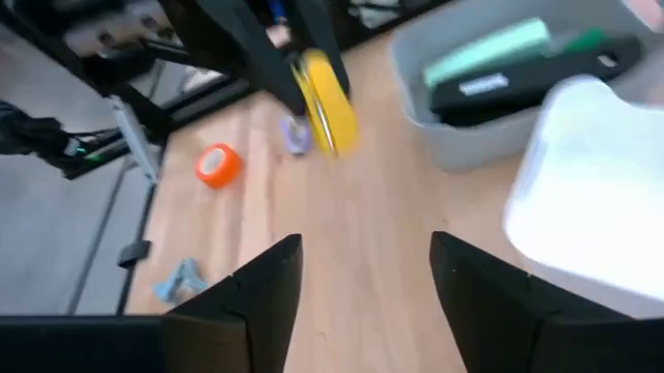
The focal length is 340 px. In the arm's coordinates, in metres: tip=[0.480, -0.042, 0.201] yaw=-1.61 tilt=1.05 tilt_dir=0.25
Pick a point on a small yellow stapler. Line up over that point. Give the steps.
Small yellow stapler: at (327, 104)
Going straight down, the gripper lands at: (463, 348)
Error right in the picture ≈ -0.007 m
Error up in the picture ≈ 0.055 m
Picture right, in the arm's axes = (cos(yaw), sin(yaw)) = (cos(-1.61), sin(-1.61)) = (-0.039, -0.999)
Picture up, in the arm's axes = (-sin(yaw), cos(yaw)) = (0.999, -0.039)
Move = error right · picture right + error up · picture up = -0.007 · (-0.039, -0.999) + 0.055 · (0.999, -0.039) = (0.055, 0.005) m
New position = tip + move = (0.480, -0.042) + (0.055, 0.005) = (0.535, -0.037) m
Length of the move = √(0.055² + 0.005²) = 0.055 m
Already lined up (within 0.02 m)? 0.055 ≥ 0.02, so no
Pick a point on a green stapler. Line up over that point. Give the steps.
Green stapler: at (488, 52)
Going straight down, the gripper lands at: (463, 348)
Error right in the picture ≈ 0.084 m
Error up in the picture ≈ 0.240 m
Picture right, in the arm's axes = (cos(yaw), sin(yaw)) = (cos(-1.61), sin(-1.61)) = (-0.039, -0.999)
Picture up, in the arm's axes = (-sin(yaw), cos(yaw)) = (0.999, -0.039)
Move = error right · picture right + error up · picture up = 0.084 · (-0.039, -0.999) + 0.240 · (0.999, -0.039) = (0.236, -0.093) m
New position = tip + move = (0.480, -0.042) + (0.236, -0.093) = (0.716, -0.135) m
Length of the move = √(0.236² + (-0.093)²) = 0.254 m
Already lined up (within 0.02 m)? 0.254 ≥ 0.02, so no
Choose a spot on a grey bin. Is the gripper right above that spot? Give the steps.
Grey bin: at (455, 135)
Going straight down, the gripper lands at: (463, 348)
Error right in the picture ≈ 0.035 m, ignoring height (the point only appears left of the landing spot because of the viewpoint)
Error up in the picture ≈ 0.146 m
Picture right, in the arm's axes = (cos(yaw), sin(yaw)) = (cos(-1.61), sin(-1.61)) = (-0.039, -0.999)
Picture up, in the arm's axes = (-sin(yaw), cos(yaw)) = (0.999, -0.039)
Move = error right · picture right + error up · picture up = 0.035 · (-0.039, -0.999) + 0.146 · (0.999, -0.039) = (0.144, -0.041) m
New position = tip + move = (0.480, -0.042) + (0.144, -0.041) = (0.624, -0.083) m
Length of the move = √(0.144² + (-0.041)²) = 0.150 m
Lined up (within 0.02 m)? 0.150 ≥ 0.02, so no
